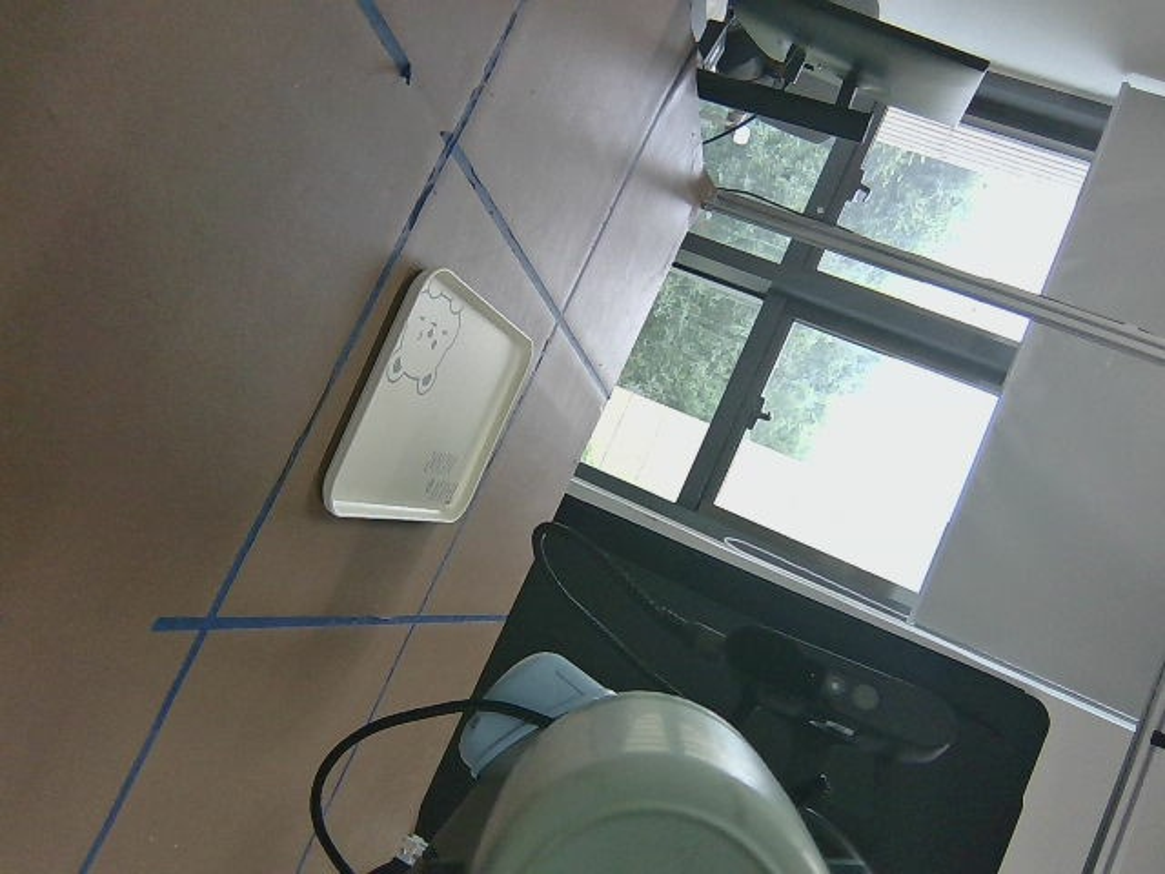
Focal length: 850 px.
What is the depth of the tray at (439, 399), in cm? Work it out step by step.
True size ≈ 22.1 cm
Edges: (385, 517), (481, 300)
Size in pixels = sqrt((481 - 385)^2 + (517 - 300)^2) = 237 px
Depth = focal length * true size / size in pixels = 850 * 22.1 / 237 = 79.3 cm
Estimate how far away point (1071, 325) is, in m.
1.285
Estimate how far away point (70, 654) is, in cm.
48.2
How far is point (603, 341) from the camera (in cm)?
124.8
